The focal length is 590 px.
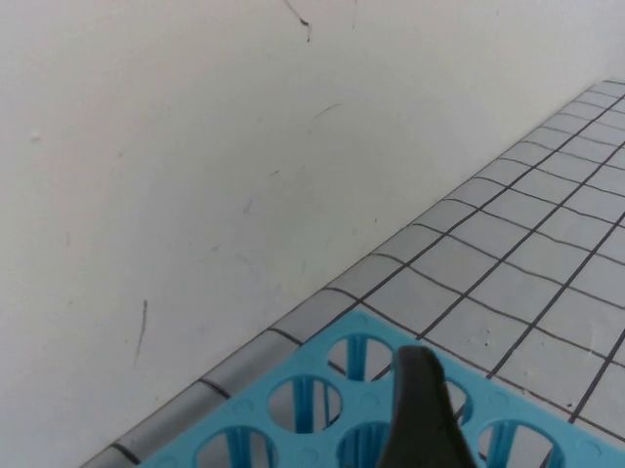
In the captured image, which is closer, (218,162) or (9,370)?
(9,370)

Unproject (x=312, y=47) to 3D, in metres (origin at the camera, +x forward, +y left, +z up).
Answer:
(0.281, 0.001, 0.091)

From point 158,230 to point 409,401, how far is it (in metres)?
0.18

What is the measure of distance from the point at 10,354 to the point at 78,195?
0.06 m

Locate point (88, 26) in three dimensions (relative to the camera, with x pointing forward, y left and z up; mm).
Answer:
(197, 74, 70)

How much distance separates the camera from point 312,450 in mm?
174

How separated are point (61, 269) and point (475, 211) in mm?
298

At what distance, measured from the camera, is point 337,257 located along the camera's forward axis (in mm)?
357

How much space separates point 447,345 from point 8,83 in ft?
0.74

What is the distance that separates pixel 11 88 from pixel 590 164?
0.46 meters

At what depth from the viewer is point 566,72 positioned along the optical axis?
0.58m

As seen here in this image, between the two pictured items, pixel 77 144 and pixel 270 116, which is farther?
pixel 270 116

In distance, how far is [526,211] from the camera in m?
0.43

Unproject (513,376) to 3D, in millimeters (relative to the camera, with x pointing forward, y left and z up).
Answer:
(285, -95, -66)

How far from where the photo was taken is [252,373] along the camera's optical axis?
288 mm

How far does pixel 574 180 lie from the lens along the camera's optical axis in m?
0.48

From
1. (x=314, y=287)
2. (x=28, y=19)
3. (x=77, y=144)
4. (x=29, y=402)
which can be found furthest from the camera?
(x=314, y=287)

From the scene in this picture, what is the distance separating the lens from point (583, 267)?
37.3cm

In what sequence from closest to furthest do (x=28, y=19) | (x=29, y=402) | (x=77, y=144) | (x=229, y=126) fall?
(x=28, y=19) < (x=77, y=144) < (x=29, y=402) < (x=229, y=126)

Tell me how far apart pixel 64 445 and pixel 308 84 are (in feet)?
0.63

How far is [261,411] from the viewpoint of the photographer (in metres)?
0.19

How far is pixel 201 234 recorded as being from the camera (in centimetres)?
26.7

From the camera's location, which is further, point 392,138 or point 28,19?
point 392,138
